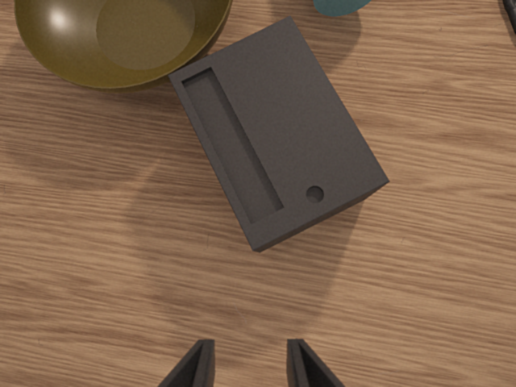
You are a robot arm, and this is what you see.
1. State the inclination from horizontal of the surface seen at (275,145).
about 0°
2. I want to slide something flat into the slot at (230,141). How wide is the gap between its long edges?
about 0.02 meters
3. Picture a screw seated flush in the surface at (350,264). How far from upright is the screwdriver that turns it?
about 0°
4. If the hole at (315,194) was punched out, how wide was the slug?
about 0.01 meters
